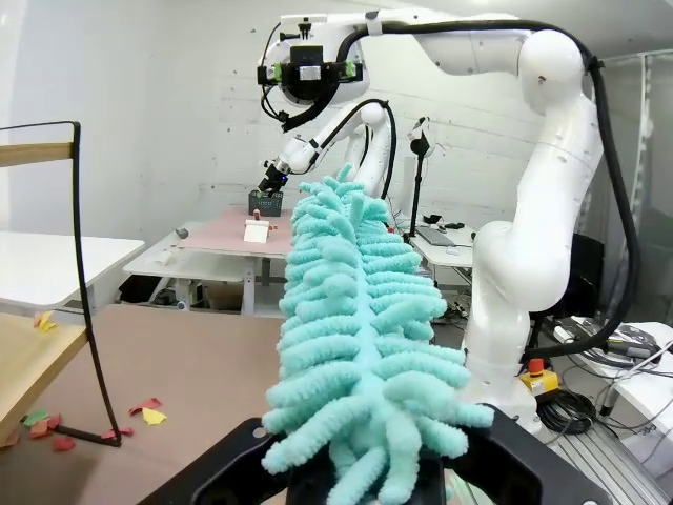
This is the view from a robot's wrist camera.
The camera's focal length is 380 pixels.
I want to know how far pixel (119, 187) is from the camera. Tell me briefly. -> Maybe 237 centimeters.
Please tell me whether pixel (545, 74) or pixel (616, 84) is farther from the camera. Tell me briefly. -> Pixel (616, 84), it's more distant.
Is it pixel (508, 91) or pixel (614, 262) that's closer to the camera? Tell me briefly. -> Pixel (614, 262).
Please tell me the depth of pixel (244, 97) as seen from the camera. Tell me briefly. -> It's roughly 274 centimeters from the lens.
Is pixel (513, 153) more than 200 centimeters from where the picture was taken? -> Yes
